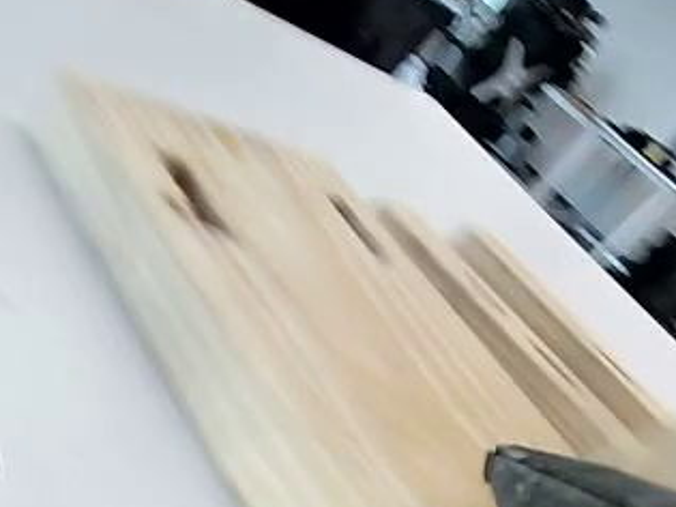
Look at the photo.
(1) What's the distance from my viewpoint to point <580, 443>?
Solution: Somewhere near 25.6 cm.
(2) what is distance of point <50, 164> to the camera
Solution: Roughly 22.6 cm from the viewpoint.
(3) Kindly provide the distance between point <50, 164> and point <483, 308>.
Solution: approx 20.1 cm
(4) Depth estimate for point <86, 377>, please.
Solution: Roughly 16.0 cm from the viewpoint.
(5) How far into the scene is point <365, 392>, counting from the camera?
Solution: About 19.1 cm from the camera.
(6) need distance point <574, 422> to point <50, 263>
Solution: That's roughly 20.8 cm.
(7) Please determine whether point <574, 422> is closer to the camera than point <50, 263>. Write 1 for yes and 0 for no.
Solution: 0
